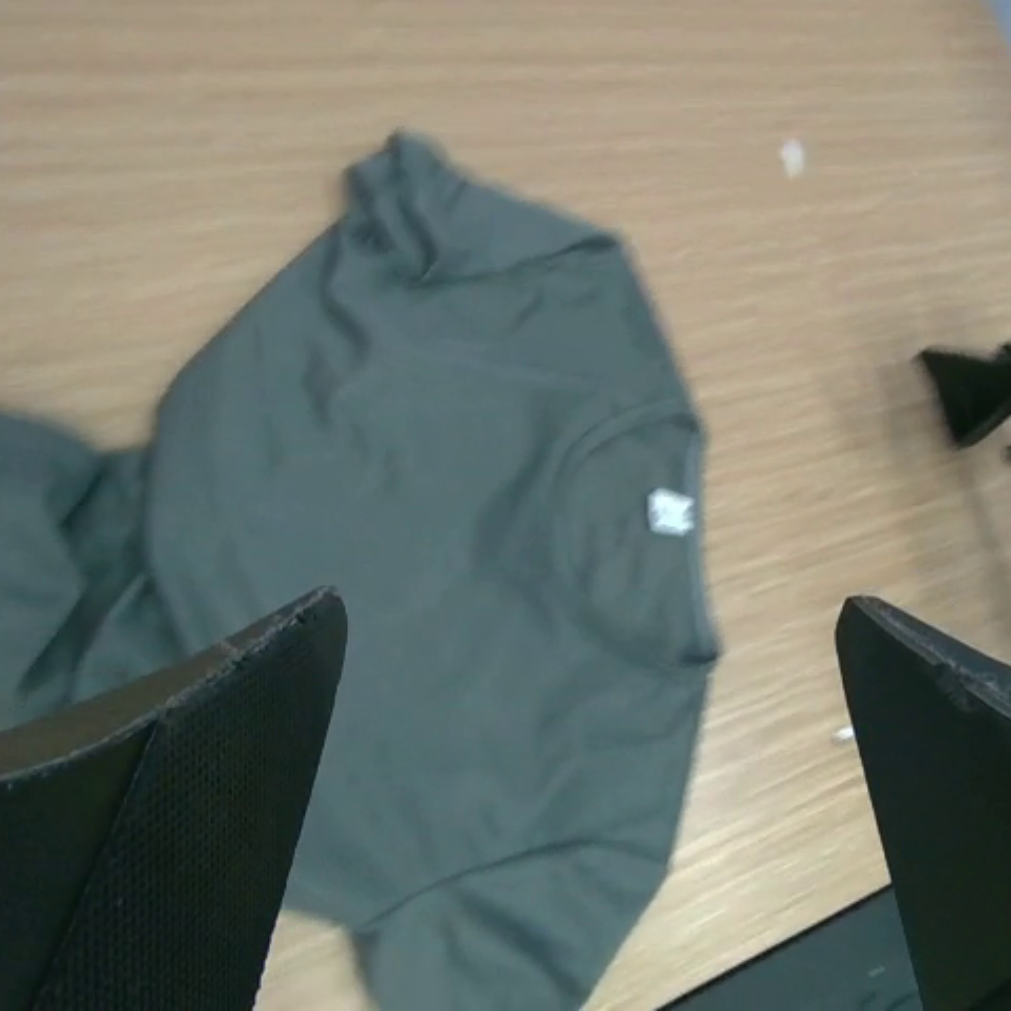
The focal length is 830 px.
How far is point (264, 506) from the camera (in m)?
0.417
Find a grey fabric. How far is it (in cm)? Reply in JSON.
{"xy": [439, 422], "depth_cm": 48.5}
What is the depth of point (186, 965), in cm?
9.2
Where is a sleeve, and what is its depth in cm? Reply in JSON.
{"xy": [523, 932], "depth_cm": 43.1}
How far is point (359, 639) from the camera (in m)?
0.441
